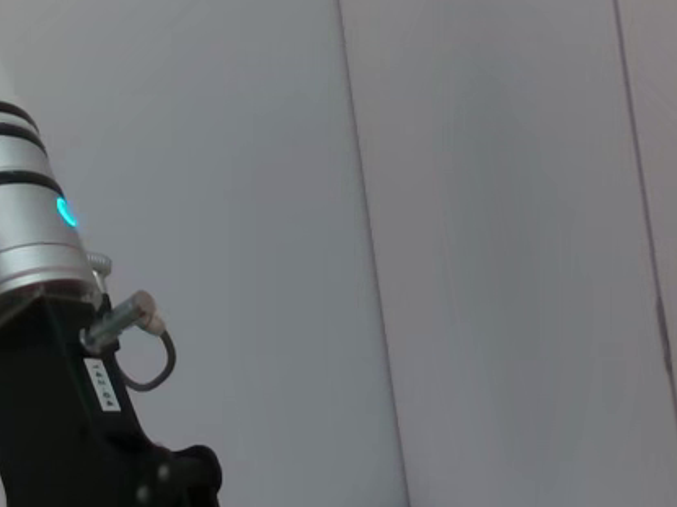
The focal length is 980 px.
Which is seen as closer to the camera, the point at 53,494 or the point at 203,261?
the point at 53,494

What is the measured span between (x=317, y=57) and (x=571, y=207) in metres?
0.361

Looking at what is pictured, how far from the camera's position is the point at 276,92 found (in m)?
0.961

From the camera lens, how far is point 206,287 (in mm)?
919

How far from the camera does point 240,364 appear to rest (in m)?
0.930

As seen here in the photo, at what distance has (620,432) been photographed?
0.707 meters

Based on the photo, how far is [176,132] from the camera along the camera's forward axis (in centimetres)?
91.4

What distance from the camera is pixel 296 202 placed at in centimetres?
96.4

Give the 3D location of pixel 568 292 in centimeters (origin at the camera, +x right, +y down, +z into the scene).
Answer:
(17.1, 2.9, 73.6)

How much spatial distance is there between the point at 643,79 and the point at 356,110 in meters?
0.390

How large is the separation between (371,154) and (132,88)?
9.36 inches

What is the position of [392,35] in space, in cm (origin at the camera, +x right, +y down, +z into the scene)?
(5.0, -20.3, 91.3)

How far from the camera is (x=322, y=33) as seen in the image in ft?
3.237

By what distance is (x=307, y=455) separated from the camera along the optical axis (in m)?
0.957

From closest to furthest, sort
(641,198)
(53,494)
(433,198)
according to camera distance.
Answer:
(53,494) < (641,198) < (433,198)

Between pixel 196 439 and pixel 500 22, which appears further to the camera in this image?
pixel 196 439

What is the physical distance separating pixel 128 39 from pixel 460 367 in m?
0.422

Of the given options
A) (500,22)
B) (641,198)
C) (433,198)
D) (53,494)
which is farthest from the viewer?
(433,198)

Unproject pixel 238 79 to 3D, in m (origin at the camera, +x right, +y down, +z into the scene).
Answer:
(-0.095, -0.168, 0.944)

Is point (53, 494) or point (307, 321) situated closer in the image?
point (53, 494)

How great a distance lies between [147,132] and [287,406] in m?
0.291

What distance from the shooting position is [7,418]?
39.7 cm

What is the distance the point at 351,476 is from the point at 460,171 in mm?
332
